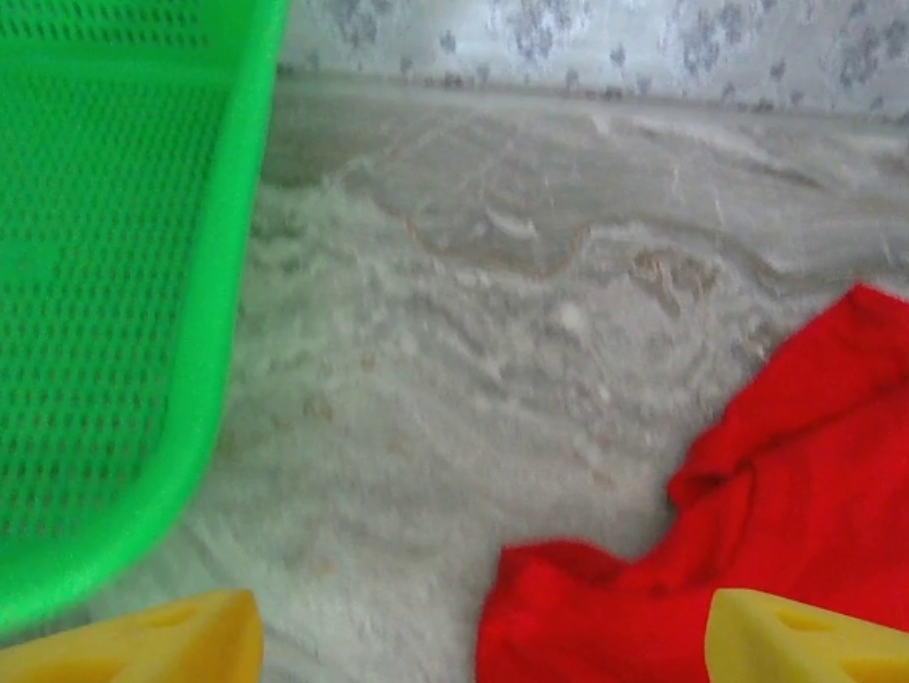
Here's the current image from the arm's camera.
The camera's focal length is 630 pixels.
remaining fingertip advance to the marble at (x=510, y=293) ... 26.0 cm
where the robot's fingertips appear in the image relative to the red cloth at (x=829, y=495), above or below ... below
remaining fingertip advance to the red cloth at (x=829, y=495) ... 17.7 cm
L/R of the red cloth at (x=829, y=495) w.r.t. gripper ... right
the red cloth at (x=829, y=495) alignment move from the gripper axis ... 16.4 cm right / 10.1 cm down
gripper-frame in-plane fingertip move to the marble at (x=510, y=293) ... 1.5 cm right / 3.0 cm down
